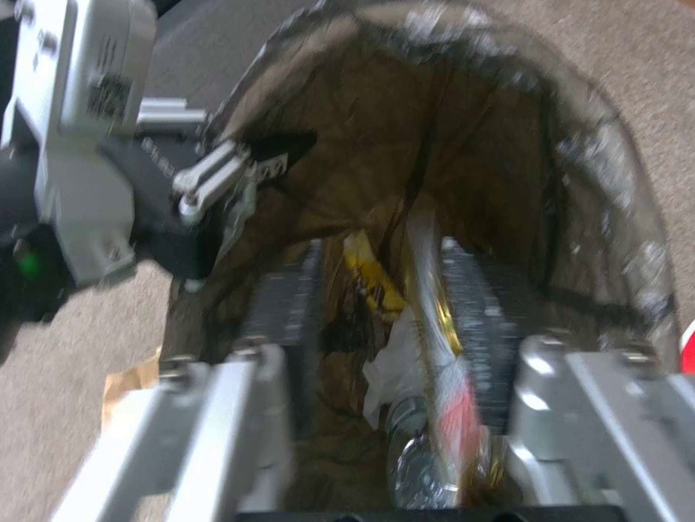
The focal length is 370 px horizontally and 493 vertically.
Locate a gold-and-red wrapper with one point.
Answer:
(437,354)

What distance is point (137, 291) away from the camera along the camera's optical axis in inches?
27.90

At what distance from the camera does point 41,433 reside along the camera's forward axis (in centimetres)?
64.7

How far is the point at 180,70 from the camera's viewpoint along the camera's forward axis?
0.656m

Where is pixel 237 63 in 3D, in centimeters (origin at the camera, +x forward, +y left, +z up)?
(69.6, 20.6, 27.8)

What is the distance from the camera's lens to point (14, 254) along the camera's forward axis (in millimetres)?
161

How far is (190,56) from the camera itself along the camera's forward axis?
0.652 m

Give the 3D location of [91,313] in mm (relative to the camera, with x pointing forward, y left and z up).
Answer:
(714, 494, -76)

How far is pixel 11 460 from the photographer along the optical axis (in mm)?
639

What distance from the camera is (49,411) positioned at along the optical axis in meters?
0.661

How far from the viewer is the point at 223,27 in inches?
25.68
